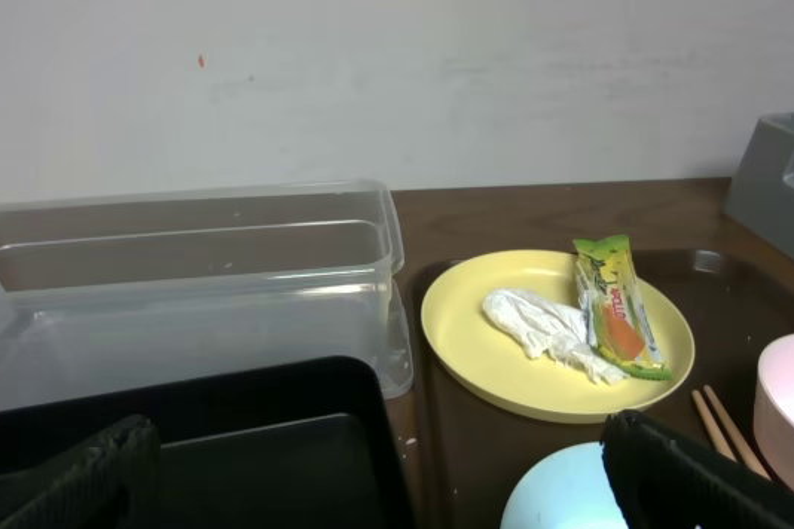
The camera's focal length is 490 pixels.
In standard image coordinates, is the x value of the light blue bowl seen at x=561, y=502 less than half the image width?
no
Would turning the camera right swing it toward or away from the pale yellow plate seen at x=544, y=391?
toward
